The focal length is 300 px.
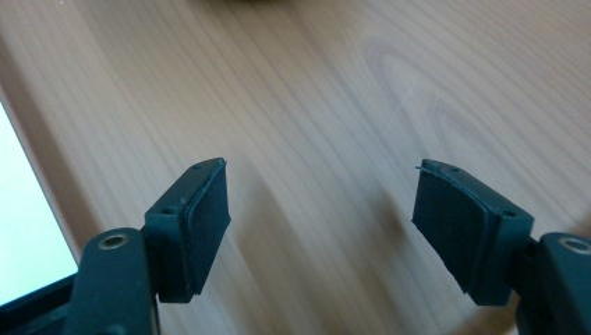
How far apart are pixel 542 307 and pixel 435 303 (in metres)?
0.05

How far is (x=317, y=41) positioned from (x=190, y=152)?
7.6 centimetres

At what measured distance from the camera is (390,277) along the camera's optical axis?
0.374ft

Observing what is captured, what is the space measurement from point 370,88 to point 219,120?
6.7 centimetres

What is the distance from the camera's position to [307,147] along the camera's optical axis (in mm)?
127

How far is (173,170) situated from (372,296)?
94mm

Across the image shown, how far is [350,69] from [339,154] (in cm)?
3.9

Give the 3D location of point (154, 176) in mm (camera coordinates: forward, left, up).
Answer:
(127, 59, -3)

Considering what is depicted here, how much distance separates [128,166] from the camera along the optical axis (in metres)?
0.13

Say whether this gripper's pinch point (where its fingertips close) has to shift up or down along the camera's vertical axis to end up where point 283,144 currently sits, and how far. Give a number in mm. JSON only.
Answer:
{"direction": "up", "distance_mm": 18}

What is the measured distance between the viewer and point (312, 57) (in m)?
0.14

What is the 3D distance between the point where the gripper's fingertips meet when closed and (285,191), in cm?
1.7

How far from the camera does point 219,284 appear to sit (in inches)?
4.56

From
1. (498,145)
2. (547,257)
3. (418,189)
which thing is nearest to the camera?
(547,257)

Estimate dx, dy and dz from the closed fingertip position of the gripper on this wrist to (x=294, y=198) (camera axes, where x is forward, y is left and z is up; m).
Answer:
(0.010, 0.009, -0.004)

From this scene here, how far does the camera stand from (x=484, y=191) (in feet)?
0.25

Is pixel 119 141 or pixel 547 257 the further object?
pixel 119 141

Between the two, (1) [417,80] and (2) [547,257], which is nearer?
(2) [547,257]

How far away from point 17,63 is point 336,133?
152 millimetres

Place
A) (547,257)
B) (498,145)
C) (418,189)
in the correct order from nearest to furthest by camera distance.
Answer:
(547,257) < (418,189) < (498,145)

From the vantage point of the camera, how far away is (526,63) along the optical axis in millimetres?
130

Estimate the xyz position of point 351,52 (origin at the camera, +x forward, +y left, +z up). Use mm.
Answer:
(136, -26, 52)

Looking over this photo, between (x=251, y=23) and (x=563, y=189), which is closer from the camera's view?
(x=563, y=189)

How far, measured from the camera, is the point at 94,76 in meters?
0.14

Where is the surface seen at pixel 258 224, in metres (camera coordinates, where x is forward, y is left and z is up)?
(0.120, 0.014, -0.022)

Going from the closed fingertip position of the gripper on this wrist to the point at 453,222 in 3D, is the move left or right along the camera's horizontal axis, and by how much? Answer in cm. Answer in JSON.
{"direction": "right", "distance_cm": 3.4}

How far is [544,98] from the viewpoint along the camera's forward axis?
0.413 ft
